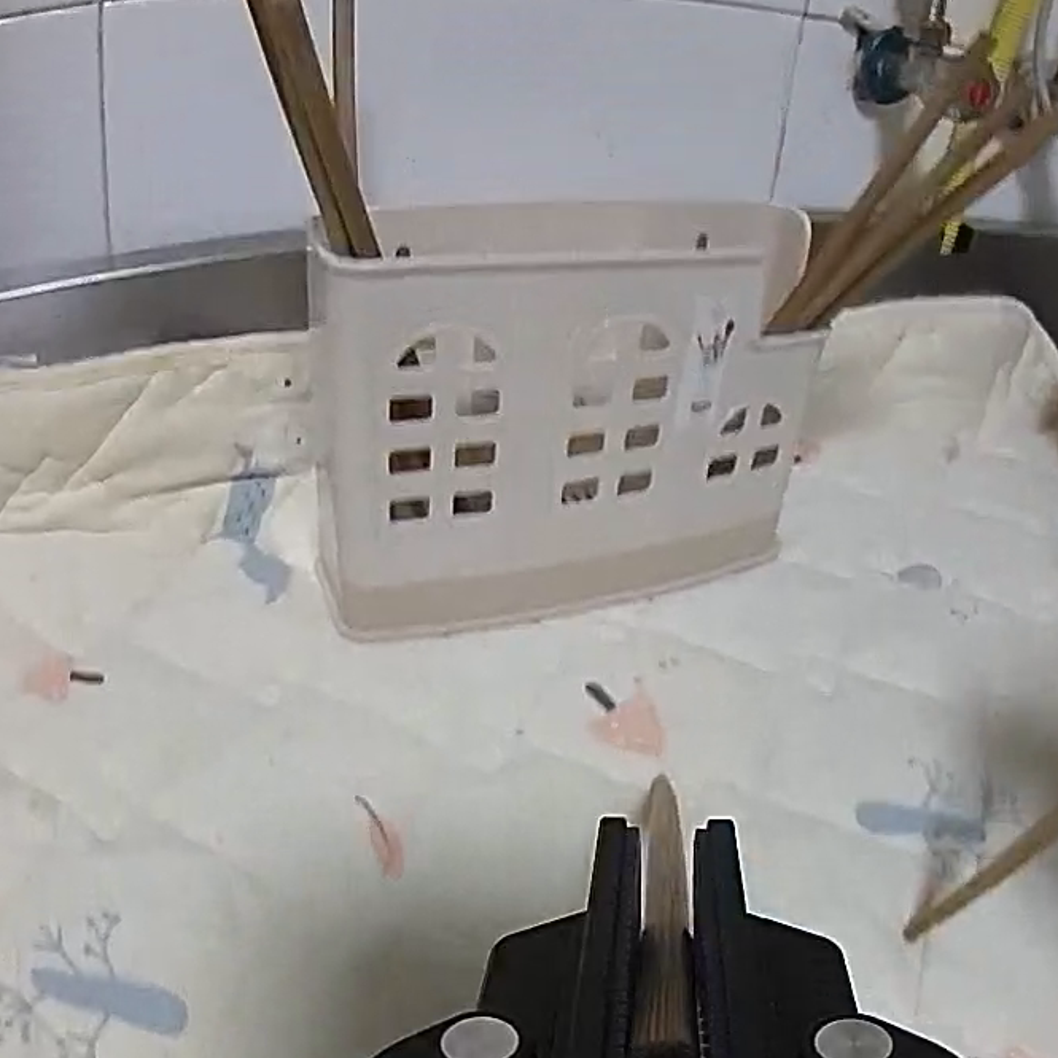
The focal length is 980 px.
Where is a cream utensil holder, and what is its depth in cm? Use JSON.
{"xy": [565, 419], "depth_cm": 32.7}
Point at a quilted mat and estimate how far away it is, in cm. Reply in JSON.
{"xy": [56, 785], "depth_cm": 26.5}
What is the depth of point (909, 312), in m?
0.542
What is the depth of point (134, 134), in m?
0.316
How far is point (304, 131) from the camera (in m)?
0.224
